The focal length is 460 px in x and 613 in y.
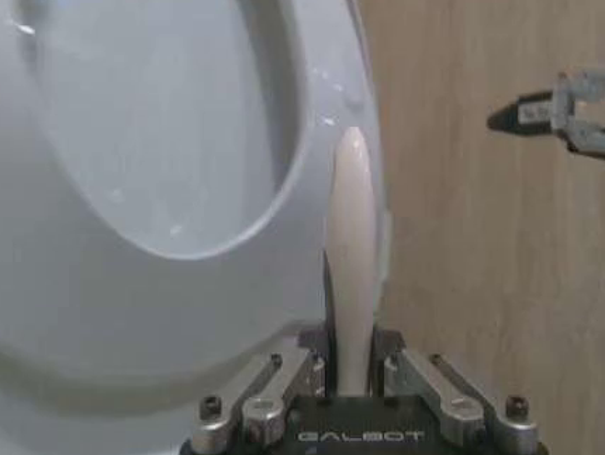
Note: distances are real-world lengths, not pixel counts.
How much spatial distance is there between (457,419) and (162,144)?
322 millimetres

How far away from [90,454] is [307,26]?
29.3 centimetres

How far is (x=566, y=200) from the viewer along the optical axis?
1.861 ft

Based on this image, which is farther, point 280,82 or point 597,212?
point 597,212

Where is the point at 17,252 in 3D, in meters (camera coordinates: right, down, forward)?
(-0.151, 0.010, 0.253)

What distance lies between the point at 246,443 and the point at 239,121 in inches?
12.83

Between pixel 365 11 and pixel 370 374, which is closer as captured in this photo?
pixel 370 374

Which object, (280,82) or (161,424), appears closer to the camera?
(161,424)

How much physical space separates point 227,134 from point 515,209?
422 millimetres

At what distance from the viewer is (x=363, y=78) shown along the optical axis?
0.426m

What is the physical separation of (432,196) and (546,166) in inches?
7.20

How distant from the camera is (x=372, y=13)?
34.29 inches

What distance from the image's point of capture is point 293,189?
356 millimetres

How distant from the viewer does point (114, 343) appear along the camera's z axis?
0.969 ft

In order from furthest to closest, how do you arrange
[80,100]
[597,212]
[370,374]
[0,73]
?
[597,212], [80,100], [0,73], [370,374]

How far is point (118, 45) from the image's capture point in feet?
1.212

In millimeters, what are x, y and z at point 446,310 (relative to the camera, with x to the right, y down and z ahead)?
(223, 95, 689)

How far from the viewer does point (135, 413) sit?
12.75 inches

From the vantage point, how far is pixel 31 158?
9.78 inches

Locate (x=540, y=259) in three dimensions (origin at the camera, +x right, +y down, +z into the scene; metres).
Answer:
(0.320, 0.032, 0.588)

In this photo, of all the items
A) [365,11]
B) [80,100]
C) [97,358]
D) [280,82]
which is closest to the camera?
[97,358]

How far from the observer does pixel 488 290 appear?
64.1cm

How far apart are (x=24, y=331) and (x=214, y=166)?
18.0 cm
